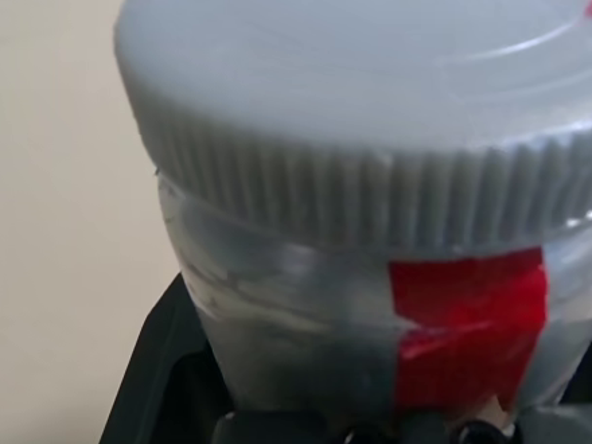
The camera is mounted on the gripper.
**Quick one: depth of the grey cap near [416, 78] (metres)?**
Roughly 0.051 metres.

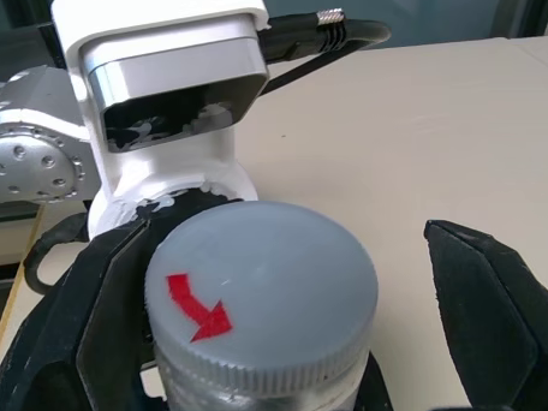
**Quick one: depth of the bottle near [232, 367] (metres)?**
Roughly 0.087 metres.

